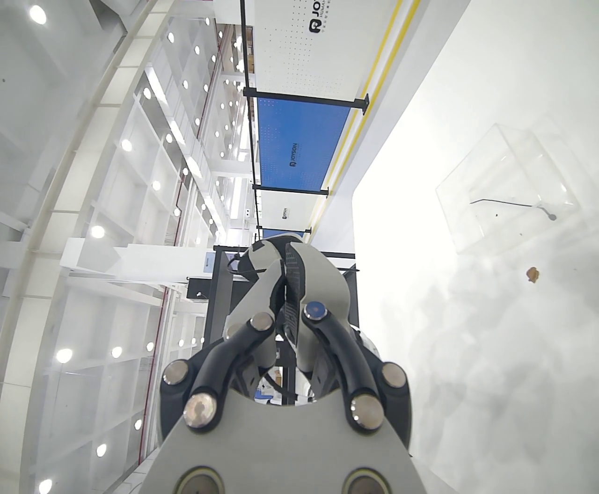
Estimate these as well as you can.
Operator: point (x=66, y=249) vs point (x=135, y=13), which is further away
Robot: point (x=135, y=13)
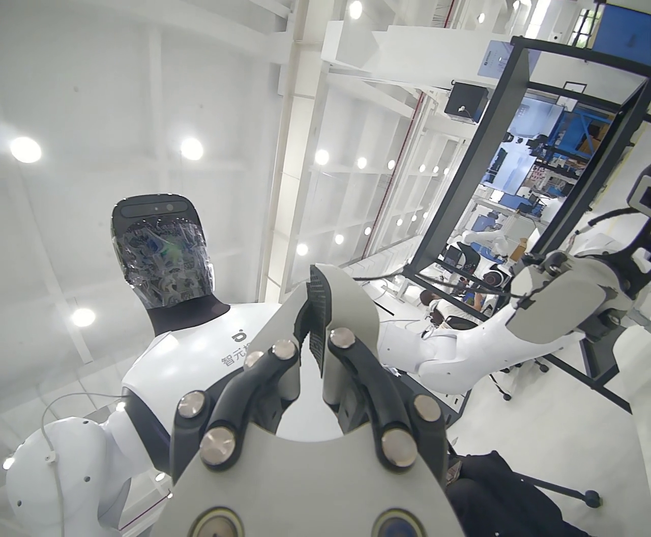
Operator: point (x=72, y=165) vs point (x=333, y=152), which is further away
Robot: point (x=333, y=152)
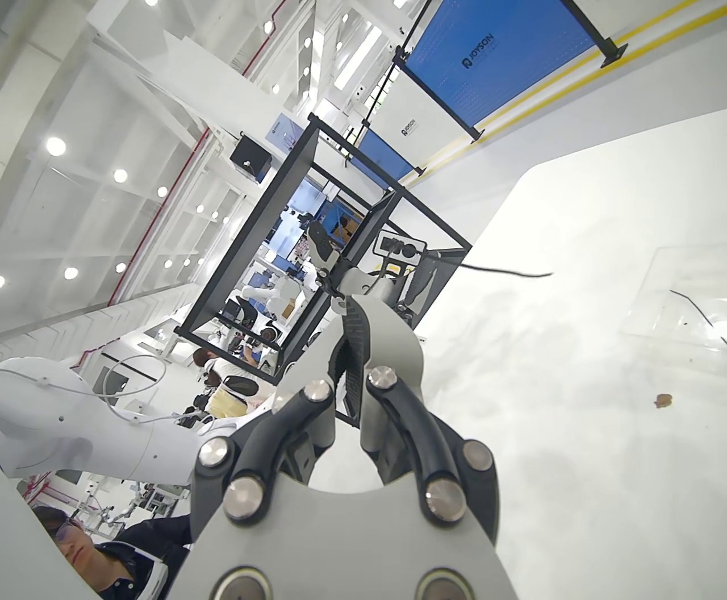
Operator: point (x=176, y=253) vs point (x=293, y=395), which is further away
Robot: point (x=176, y=253)
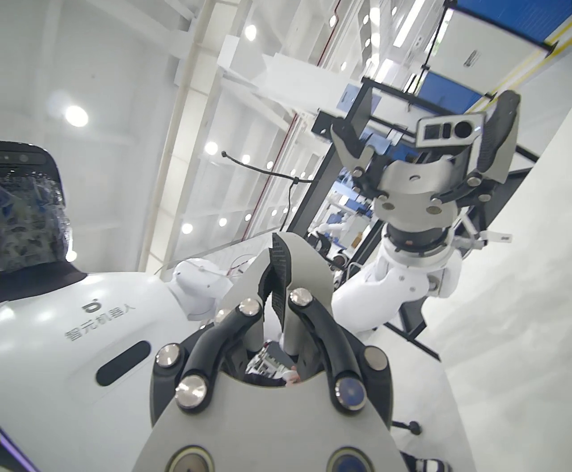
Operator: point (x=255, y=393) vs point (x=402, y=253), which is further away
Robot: point (x=402, y=253)
